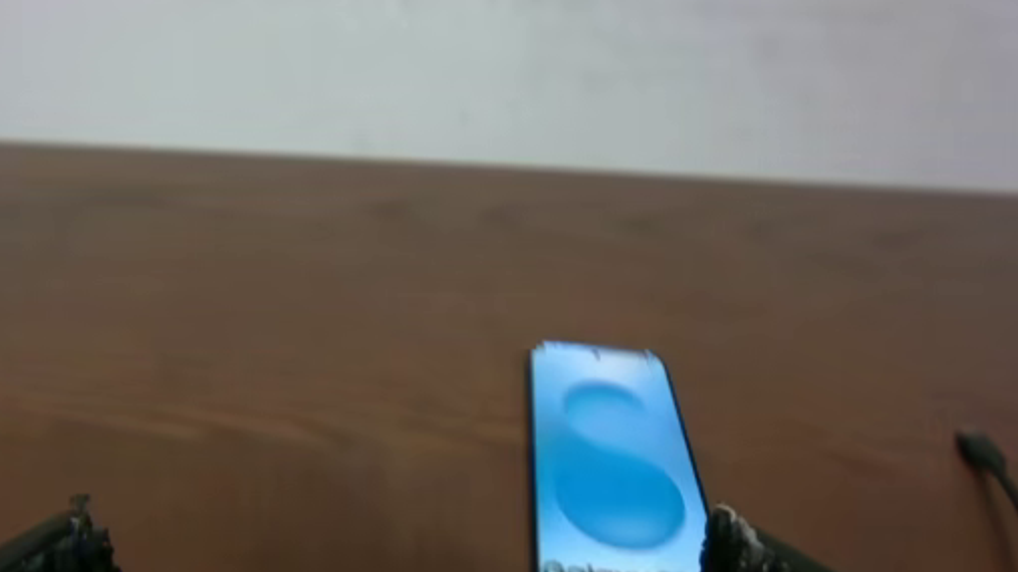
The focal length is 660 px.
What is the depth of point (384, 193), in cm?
53.9
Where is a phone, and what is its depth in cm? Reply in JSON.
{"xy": [619, 504], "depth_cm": 27.7}
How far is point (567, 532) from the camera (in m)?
0.265
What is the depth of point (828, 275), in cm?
45.7
